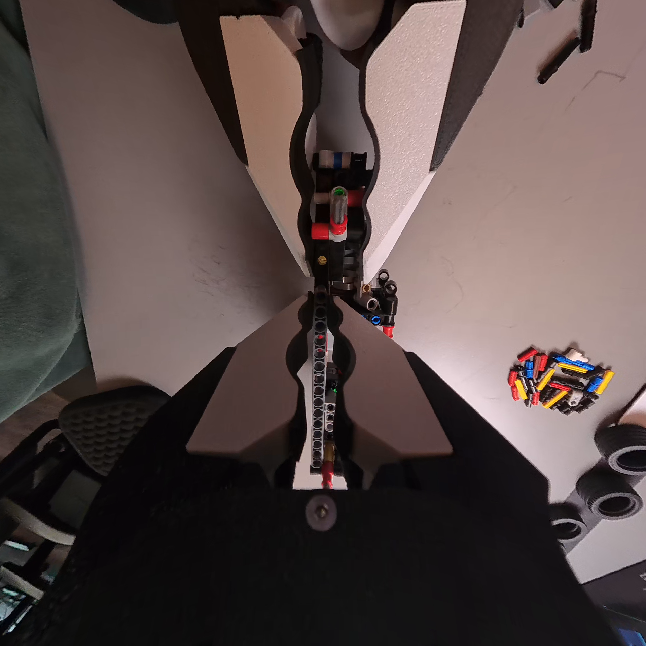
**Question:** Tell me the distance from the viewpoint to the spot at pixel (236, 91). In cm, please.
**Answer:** 9.3 cm from the camera.

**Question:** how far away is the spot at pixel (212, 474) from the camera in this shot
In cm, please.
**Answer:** 5.9 cm.

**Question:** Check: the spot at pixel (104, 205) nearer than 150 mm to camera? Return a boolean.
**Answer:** False

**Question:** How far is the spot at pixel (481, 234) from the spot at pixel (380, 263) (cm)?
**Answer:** My estimate is 12.3 cm.

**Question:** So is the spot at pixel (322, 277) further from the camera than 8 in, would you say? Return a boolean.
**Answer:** False

